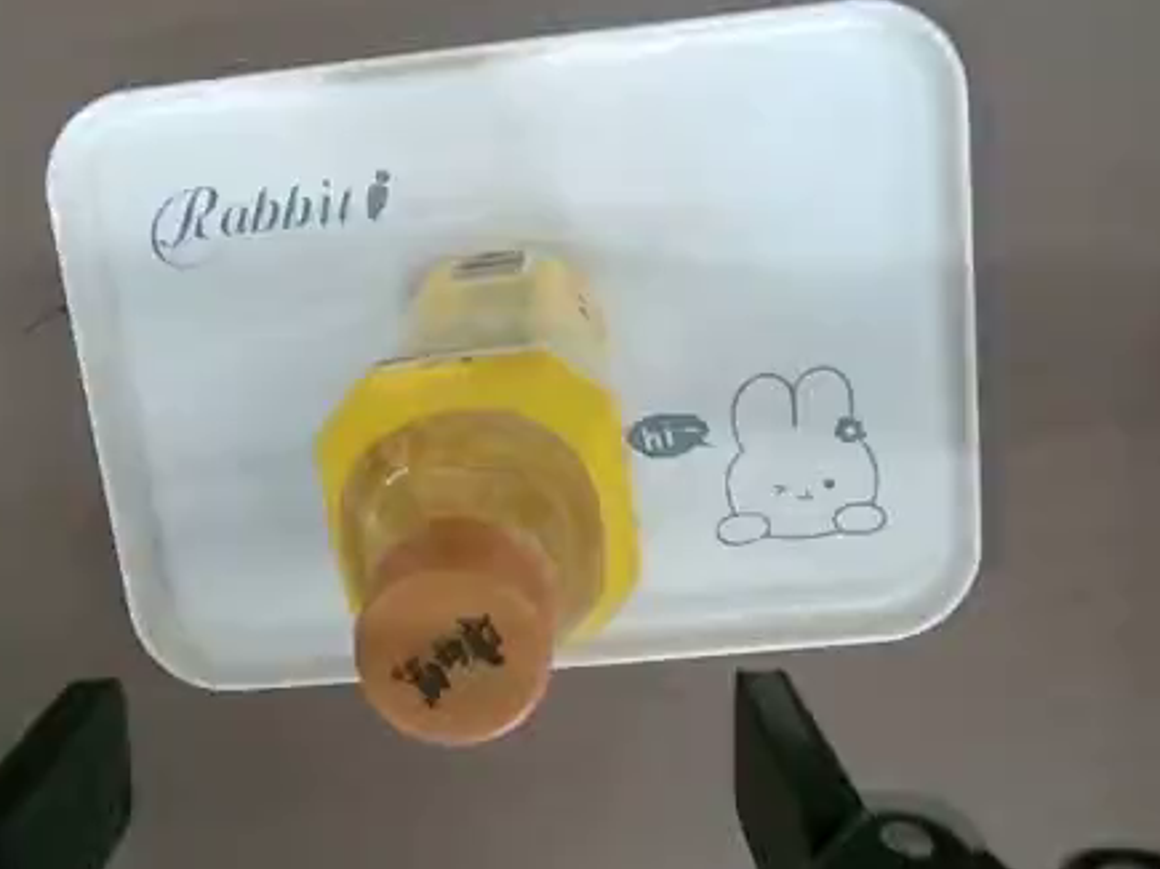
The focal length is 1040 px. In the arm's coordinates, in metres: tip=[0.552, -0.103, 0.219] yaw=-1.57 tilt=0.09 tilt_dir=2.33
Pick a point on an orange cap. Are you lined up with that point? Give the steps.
Orange cap: at (454, 665)
Spot straight below the gripper: (440, 680)
Gap right in the picture ≈ 0.003 m
Gap up in the picture ≈ 0.006 m
Picture right, in the arm's axes = (cos(yaw), sin(yaw)) = (cos(-1.57), sin(-1.57)) = (0.001, -1.000)
Picture up, in the arm's axes = (-sin(yaw), cos(yaw)) = (1.000, 0.001)
Move = gap right × picture right + gap up × picture up = 0.003 × (0.001, -1.000) + 0.006 × (1.000, 0.001) = (0.006, -0.003) m
Goal = tip + move = (0.552, -0.103) + (0.006, -0.003) = (0.558, -0.106) m
Length of the move = √(0.006² + (-0.003)²) = 0.007 m
Lined up (within 0.02 m)? 0.007 < 0.02, so yes
